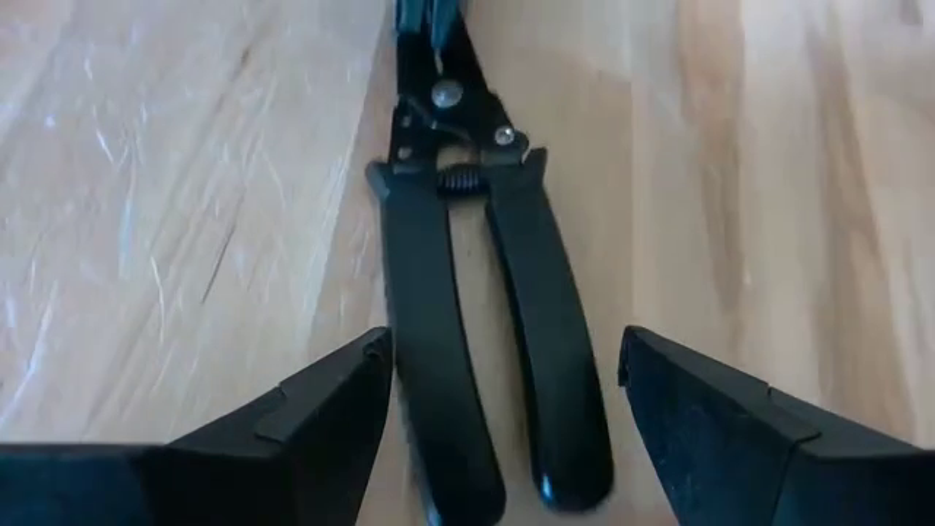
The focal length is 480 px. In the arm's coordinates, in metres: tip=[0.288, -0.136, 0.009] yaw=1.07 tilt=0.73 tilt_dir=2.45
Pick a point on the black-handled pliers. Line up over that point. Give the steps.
Black-handled pliers: at (431, 336)
Spot straight below the gripper: (499, 361)
Offset right in the picture ≈ -0.019 m
Offset up in the picture ≈ 0.005 m
Picture right, in the arm's axes = (cos(yaw), sin(yaw)) = (cos(1.07), sin(1.07)) = (0.480, 0.877)
Picture up, in the arm's axes = (-sin(yaw), cos(yaw)) = (-0.877, 0.480)
Move = offset right × picture right + offset up × picture up = -0.019 × (0.480, 0.877) + 0.005 × (-0.877, 0.480) = (-0.014, -0.014) m
New position = tip + move = (0.288, -0.136) + (-0.014, -0.014) = (0.274, -0.150) m
Length of the move = √((-0.014)² + (-0.014)²) = 0.01980 m
Lined up before moving (within 0.02 m)? 0.01980 < 0.02, so yes
